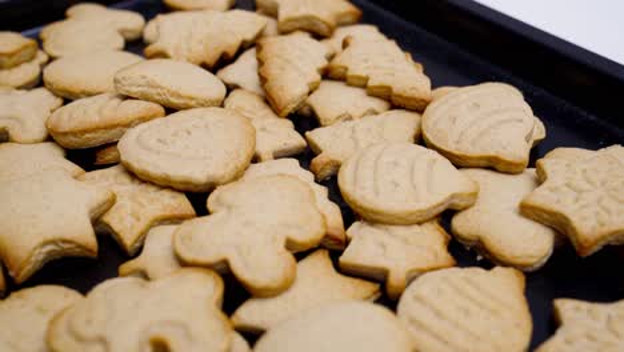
[request] What is the depth value of the baked cookie @ (255, 232)?
[reply] 30.2 cm
[request] What is the distance between the camera and the star-shaped cookie @ (303, 295)?
[reply] 29.5 cm
[request] how long is the round cookie @ (403, 184)
[reply] 5.1 cm
[request] Set the gripper width for the baked cookie @ (255, 232): how wide is it?
[reply] 5.1 cm
